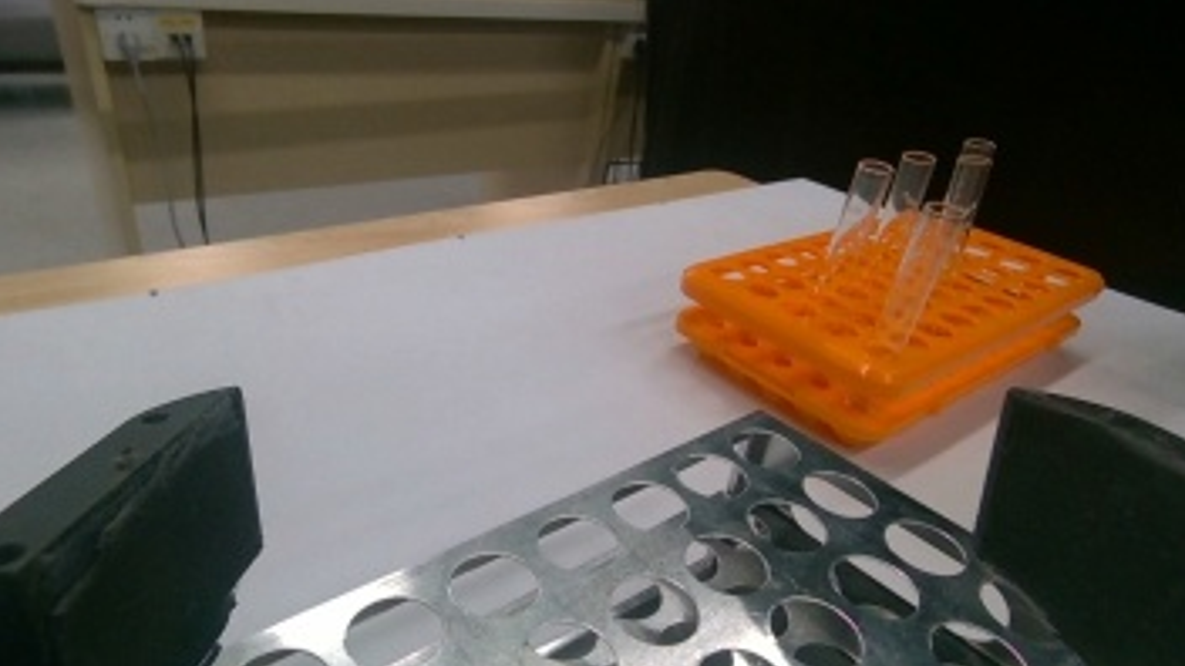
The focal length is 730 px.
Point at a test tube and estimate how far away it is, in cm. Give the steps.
Position in the image: (937, 237)
Endpoints: (891, 343), (950, 207)
Size in the image = √((950 − 891)² + (343 − 207)²) = 148 px
Actual size ≈ 6.0 cm
Depth = focal length × actual size ÷ size in the image = 730 × 6.0 ÷ 148 = 29.6 cm
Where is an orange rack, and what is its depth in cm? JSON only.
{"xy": [782, 327], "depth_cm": 33.3}
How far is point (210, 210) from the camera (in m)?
1.79
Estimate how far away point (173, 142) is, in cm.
140.7
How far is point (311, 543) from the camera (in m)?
0.25
